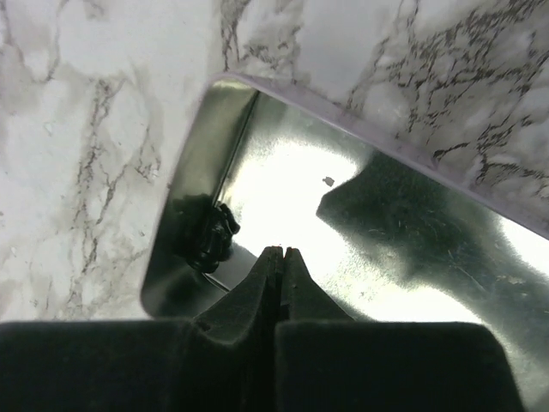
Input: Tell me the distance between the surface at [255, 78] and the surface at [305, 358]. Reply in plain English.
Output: It's about 160 millimetres.
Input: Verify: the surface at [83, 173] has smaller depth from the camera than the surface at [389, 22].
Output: No.
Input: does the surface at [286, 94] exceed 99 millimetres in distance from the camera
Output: Yes.
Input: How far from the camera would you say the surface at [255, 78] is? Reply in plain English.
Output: About 174 millimetres from the camera.
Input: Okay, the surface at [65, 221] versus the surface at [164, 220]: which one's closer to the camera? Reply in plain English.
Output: The surface at [164, 220] is closer to the camera.
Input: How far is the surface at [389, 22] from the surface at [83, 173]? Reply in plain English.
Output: It comes to 189 millimetres.
